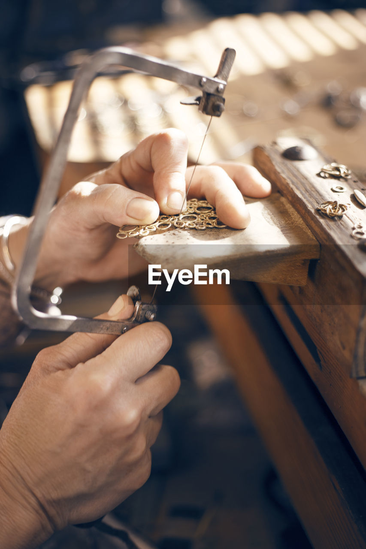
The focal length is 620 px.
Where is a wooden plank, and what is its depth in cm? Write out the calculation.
Location: (242, 248)
Edge pixels: (136, 250), (316, 242)
Size in the image = √((316 - 136)² + (250 - 242)²) = 180 px
Real size ≈ 11.0 cm
Distance = focal length · real size / size in the image = 620 · 11.0 / 180 = 37.9 cm
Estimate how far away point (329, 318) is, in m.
0.37
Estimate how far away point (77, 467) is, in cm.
39.6
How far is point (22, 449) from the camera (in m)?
0.40
